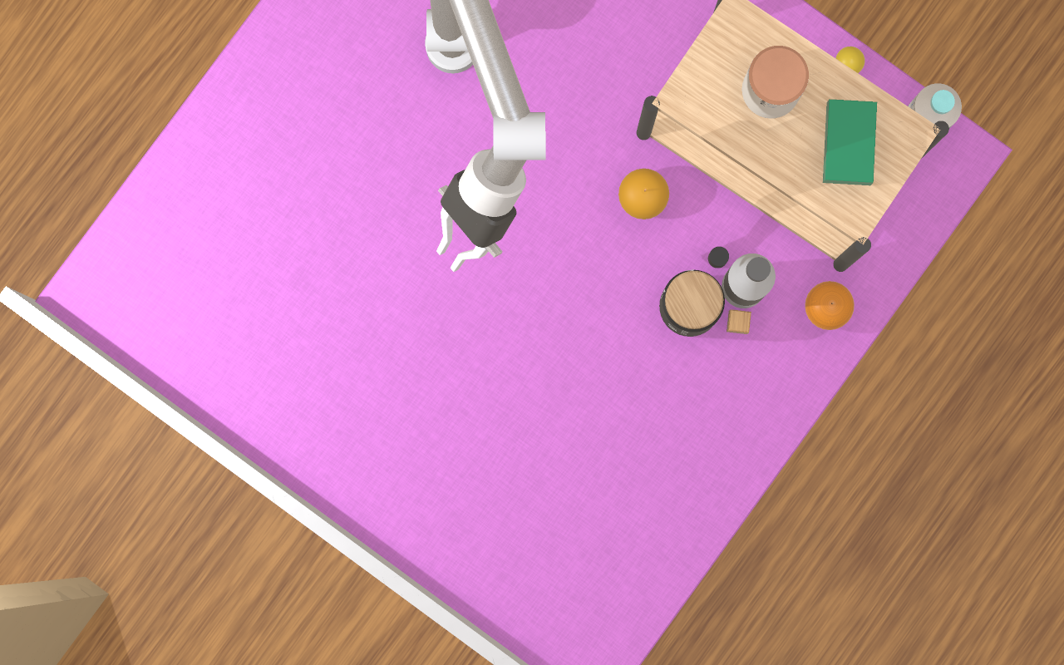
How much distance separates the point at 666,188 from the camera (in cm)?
337.2

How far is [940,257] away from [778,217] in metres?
0.70

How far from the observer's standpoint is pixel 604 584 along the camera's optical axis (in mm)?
3378

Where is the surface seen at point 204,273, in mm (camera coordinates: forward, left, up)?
(3411, 446, 81)

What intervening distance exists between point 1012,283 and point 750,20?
1.01 metres

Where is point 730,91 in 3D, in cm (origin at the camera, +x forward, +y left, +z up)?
(319.3, -25.2, 30.6)

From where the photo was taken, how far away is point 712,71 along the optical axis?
10.484 ft

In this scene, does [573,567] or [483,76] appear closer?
[483,76]

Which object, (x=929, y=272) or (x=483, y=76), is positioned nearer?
(x=483, y=76)

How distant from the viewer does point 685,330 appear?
3320mm

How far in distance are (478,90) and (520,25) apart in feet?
0.35

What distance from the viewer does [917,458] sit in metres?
4.00

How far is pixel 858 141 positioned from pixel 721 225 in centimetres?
31.3

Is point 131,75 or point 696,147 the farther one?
point 131,75

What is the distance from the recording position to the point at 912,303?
13.183ft

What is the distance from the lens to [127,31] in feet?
13.30

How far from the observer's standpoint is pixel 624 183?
11.061ft
